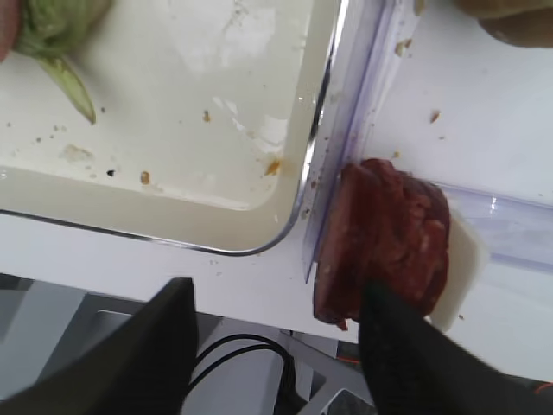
**How far sideways must you move the gripper to be aligned with the meat patties @ x=384, y=247 in inches?**
Right 1.4 inches.

**In the gripper's frame of reference, is the meat patties @ x=384, y=247 up or down from the jaws' axis, and how much in inches?**
Up 0.2 inches.

**I want to know how far the meat patties @ x=384, y=247 is from the camera. Answer in inches.**
About 5.6 inches.

